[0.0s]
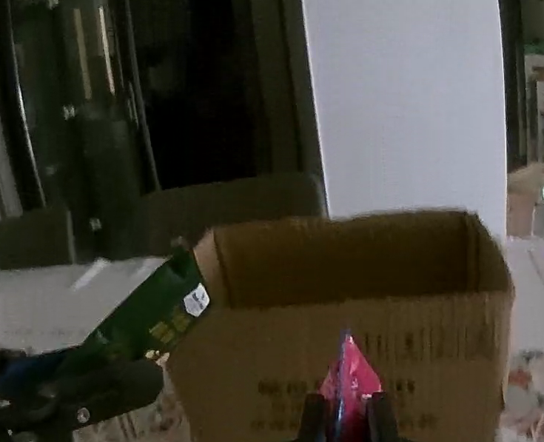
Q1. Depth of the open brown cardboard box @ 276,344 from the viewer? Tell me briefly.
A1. 27.0 cm.

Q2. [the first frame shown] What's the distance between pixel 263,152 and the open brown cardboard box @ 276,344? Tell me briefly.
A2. I'd say 147.3 cm.

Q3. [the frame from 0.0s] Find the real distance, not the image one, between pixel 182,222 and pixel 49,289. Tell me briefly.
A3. Approximately 29.4 cm.

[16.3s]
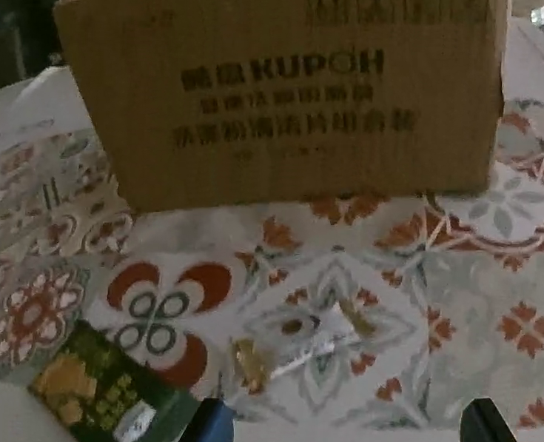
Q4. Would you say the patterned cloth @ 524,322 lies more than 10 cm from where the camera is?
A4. Yes.

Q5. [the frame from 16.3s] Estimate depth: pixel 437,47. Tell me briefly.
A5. Approximately 19.6 cm.

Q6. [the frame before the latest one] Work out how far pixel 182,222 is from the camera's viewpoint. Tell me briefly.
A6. 84.2 cm or so.

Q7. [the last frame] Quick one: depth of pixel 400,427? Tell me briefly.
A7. Its depth is about 15.7 cm.

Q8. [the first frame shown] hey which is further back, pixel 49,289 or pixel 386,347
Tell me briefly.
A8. Pixel 49,289 is further.

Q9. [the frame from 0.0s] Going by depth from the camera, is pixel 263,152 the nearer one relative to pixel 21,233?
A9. No.

